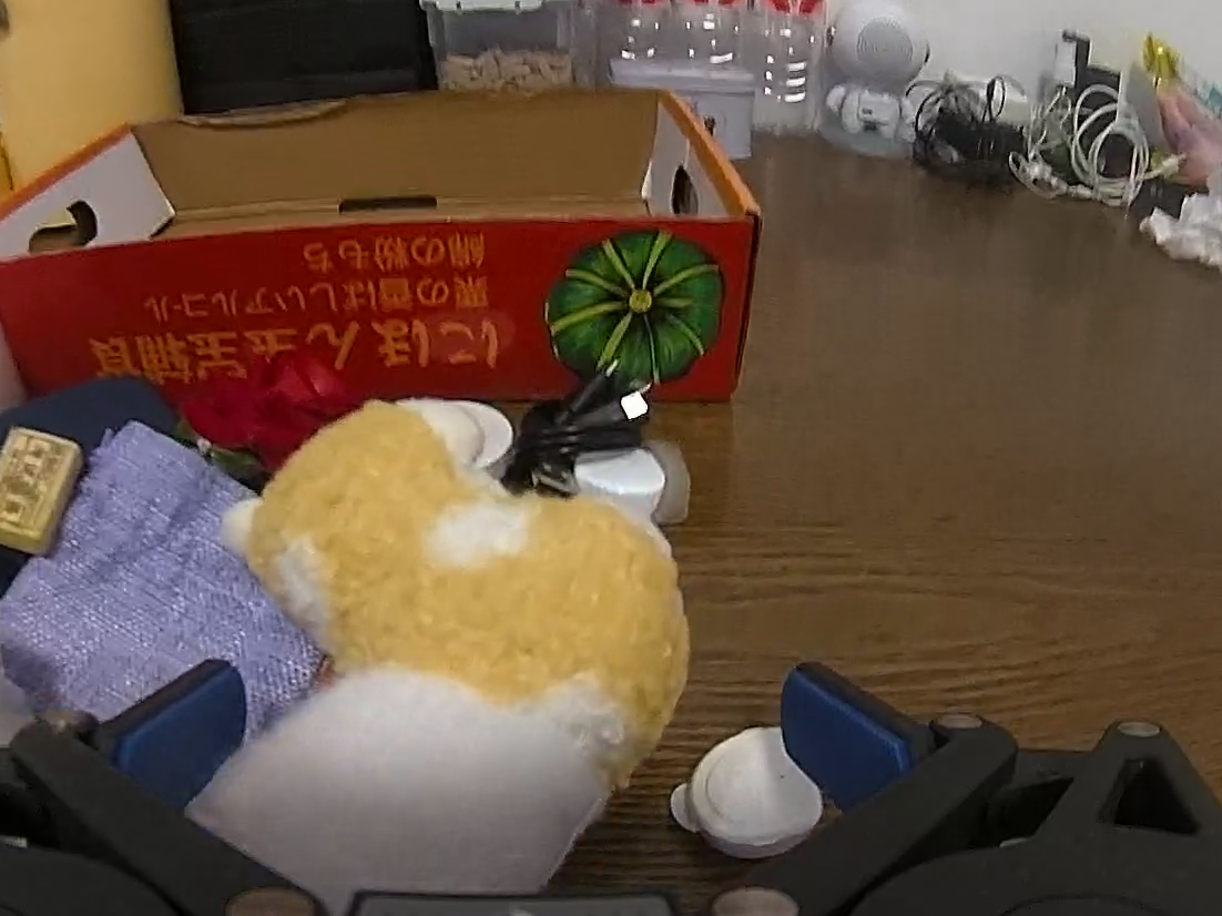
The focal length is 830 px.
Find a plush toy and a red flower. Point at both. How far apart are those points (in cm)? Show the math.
Plush toy: pixel (505, 641), depth ≈ 13.7 cm
Red flower: pixel (265, 410), depth ≈ 22.5 cm
Gap across the image ≈ 8.3 cm
Depth gap = 22.5 − 13.7 = 8.8 cm
Straight-line distance = √(gap across the image² + depth gap²) = √(8.3² + 8.8²) = 12.1 cm
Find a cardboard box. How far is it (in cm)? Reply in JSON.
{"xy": [456, 245], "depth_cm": 25.4}
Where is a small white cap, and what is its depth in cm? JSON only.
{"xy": [745, 801], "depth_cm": 15.2}
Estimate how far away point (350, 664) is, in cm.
14.8
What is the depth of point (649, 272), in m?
0.258
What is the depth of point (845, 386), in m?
0.302
